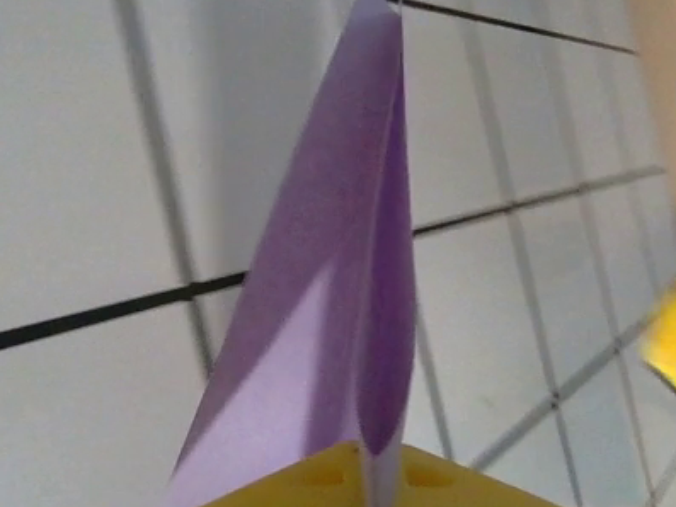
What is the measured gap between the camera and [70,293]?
0.530 feet

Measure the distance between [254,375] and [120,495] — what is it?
49 millimetres

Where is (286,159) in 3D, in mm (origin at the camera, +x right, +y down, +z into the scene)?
(-17, -31, 223)

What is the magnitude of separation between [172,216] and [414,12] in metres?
0.169

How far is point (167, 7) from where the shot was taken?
0.642 feet

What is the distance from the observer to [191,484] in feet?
0.585

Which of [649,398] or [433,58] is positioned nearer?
[433,58]

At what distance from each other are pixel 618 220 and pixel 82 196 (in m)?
0.384

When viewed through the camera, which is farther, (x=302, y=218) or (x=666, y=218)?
(x=666, y=218)

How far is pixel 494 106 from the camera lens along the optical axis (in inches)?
13.50

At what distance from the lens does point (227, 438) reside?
188 millimetres

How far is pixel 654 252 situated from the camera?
50.2 centimetres

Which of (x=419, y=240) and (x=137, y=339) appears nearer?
(x=137, y=339)

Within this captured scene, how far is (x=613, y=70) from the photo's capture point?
1.650 feet

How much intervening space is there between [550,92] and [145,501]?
33.2 cm

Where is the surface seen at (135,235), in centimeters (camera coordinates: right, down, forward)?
(-5.3, -0.5, 17.7)

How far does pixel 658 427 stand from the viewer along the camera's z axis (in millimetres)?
445

